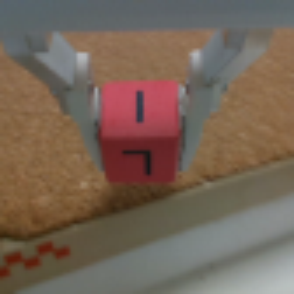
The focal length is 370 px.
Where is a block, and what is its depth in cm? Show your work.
Position in the image: (138, 134)
Endpoints: (99, 131), (180, 131)
Size in pixels = 180 − 99 = 81 px
Physical size ≈ 3.7 cm
Depth = focal length × physical size / size in pixels = 370 × 3.7 / 81 = 16.9 cm
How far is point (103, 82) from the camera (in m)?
0.308
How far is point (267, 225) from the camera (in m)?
0.293
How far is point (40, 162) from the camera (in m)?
0.227
